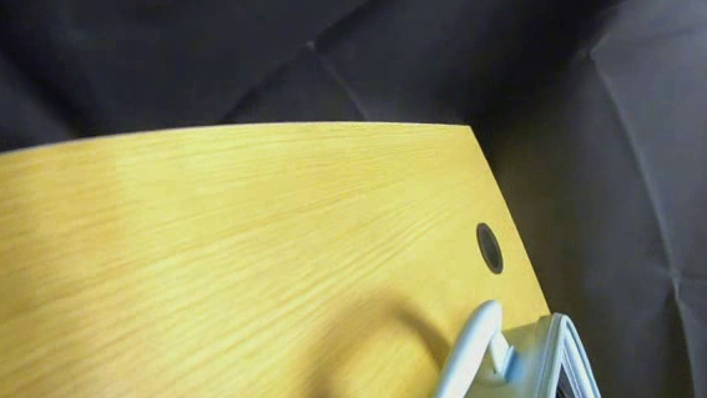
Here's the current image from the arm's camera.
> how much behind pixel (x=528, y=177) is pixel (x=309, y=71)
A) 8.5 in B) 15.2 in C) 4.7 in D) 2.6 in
C
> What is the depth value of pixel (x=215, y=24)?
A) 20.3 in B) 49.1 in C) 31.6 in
A
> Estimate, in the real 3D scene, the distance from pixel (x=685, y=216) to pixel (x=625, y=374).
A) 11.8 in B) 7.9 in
A
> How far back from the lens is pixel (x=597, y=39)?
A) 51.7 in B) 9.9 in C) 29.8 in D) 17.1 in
D
